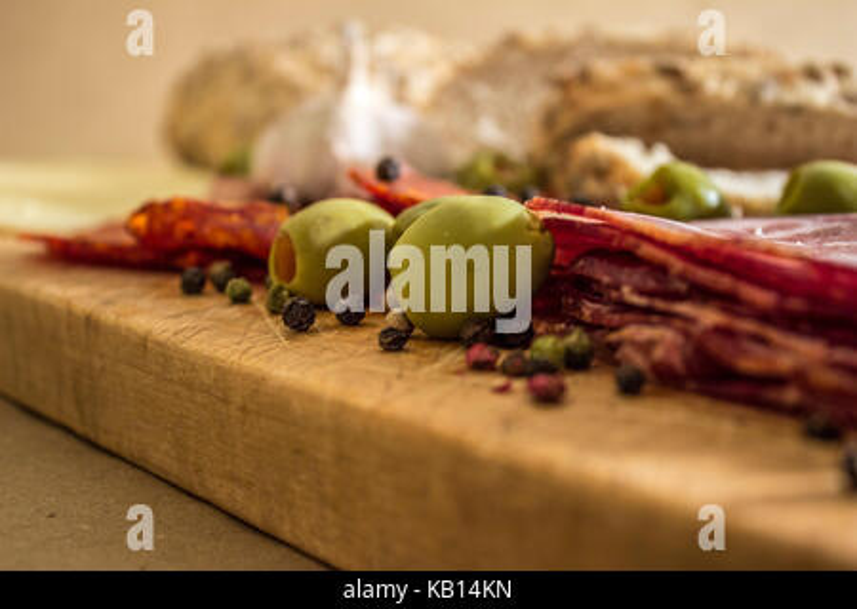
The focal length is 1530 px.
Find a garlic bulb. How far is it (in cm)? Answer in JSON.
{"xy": [345, 134], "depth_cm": 38.2}
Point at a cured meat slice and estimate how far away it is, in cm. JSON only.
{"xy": [208, 225], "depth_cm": 29.4}
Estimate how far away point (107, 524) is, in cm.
24.2
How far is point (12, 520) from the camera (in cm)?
24.3
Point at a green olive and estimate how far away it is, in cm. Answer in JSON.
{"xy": [467, 235], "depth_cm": 23.8}
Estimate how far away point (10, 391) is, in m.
0.30
